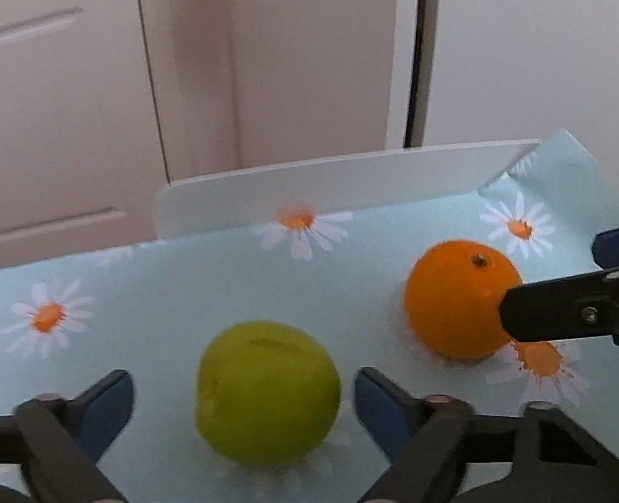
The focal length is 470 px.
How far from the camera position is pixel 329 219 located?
280mm

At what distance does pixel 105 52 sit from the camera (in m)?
0.93

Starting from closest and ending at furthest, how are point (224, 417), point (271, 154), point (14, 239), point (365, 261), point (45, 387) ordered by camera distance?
1. point (224, 417)
2. point (45, 387)
3. point (365, 261)
4. point (271, 154)
5. point (14, 239)

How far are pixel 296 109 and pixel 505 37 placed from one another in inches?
12.98

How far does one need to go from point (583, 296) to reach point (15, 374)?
0.771 feet

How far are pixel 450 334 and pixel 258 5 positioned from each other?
25.80 inches

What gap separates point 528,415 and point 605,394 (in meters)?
0.15

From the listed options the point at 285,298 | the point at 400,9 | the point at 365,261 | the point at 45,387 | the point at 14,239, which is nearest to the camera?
the point at 45,387

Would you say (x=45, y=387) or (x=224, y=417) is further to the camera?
(x=45, y=387)

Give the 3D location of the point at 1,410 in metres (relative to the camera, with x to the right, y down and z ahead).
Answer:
(-0.139, 0.073, 0.171)

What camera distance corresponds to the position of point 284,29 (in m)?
0.56

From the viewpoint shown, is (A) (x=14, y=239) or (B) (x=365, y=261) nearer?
(B) (x=365, y=261)

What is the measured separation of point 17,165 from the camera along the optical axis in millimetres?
1017

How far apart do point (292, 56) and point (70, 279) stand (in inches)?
17.28

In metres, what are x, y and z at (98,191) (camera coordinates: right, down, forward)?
(-0.557, -0.166, 1.149)

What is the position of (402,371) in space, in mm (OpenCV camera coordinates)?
(43, 53, 204)

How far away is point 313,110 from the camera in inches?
20.73

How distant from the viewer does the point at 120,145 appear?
109.0 centimetres

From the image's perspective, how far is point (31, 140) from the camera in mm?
992

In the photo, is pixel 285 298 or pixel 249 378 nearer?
pixel 249 378

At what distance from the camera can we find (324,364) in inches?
6.10

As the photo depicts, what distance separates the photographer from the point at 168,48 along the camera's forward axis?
974mm

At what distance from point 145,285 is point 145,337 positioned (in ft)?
0.12
